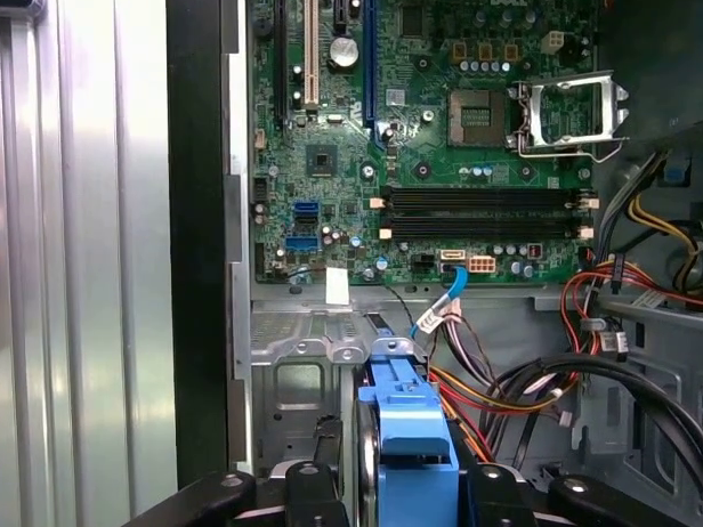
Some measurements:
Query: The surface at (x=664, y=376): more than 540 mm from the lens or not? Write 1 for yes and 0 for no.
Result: 0
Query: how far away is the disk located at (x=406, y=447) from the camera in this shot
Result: approx. 117 mm
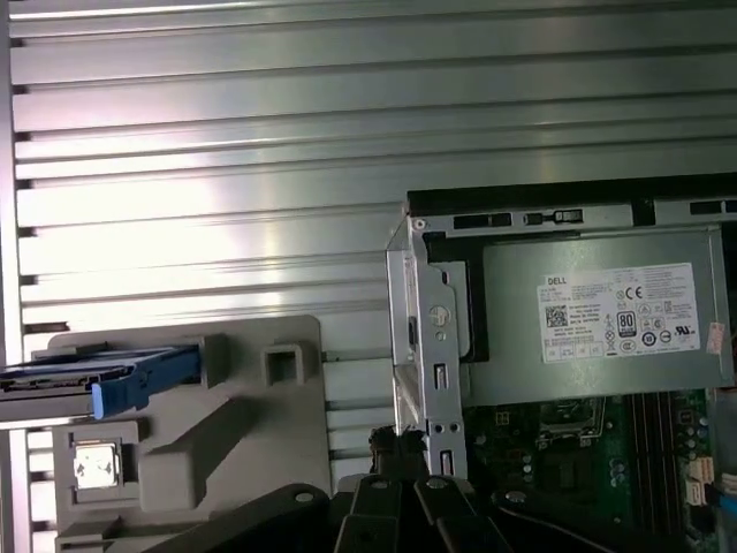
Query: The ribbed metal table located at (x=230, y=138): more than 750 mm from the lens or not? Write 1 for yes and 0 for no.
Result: 0
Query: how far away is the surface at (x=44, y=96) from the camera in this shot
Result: approx. 375 mm
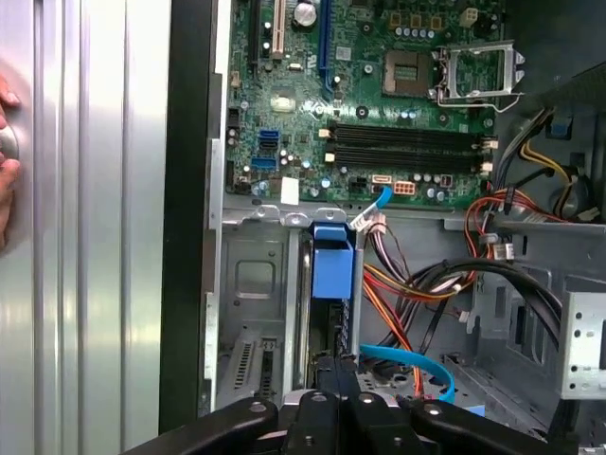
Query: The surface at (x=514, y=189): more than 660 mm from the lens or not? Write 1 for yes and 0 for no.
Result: 0
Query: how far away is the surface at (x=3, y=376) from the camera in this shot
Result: approx. 345 mm
